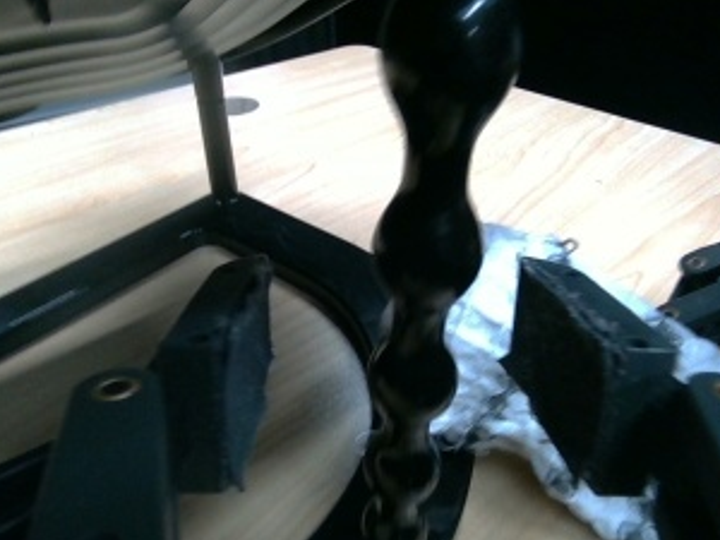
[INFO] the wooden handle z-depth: Wooden handle not found
